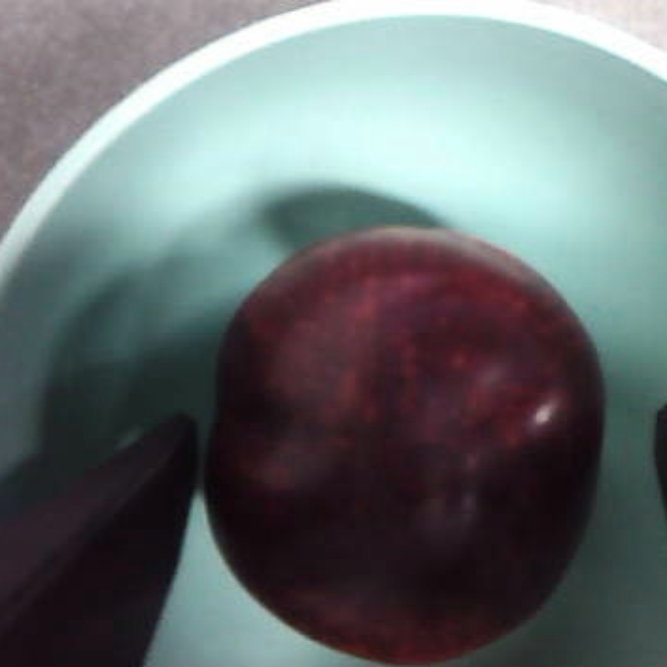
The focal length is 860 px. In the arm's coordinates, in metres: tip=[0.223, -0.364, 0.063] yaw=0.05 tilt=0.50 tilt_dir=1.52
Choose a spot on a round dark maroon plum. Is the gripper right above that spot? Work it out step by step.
Round dark maroon plum: at (403, 444)
Spot straight below the gripper: (436, 434)
Gap right in the image ≈ -0.005 m
Gap up in the image ≈ 0.001 m
Image right, in the arm's axes = (cos(yaw), sin(yaw)) = (cos(0.05), sin(0.05)) = (0.999, 0.050)
Image up, in the arm's axes = (-sin(yaw), cos(yaw)) = (-0.050, 0.999)
Move = gap right · image right + gap up · image up = -0.005 · (0.999, 0.050) + 0.001 · (-0.050, 0.999) = (-0.005, 0.001) m
New position = tip + move = (0.223, -0.364) + (-0.005, 0.001) = (0.218, -0.363) m
Length of the move = √((-0.005)² + 0.001²) = 0.005 m
Lined up (within 0.02 m)? 0.005 < 0.02, so yes
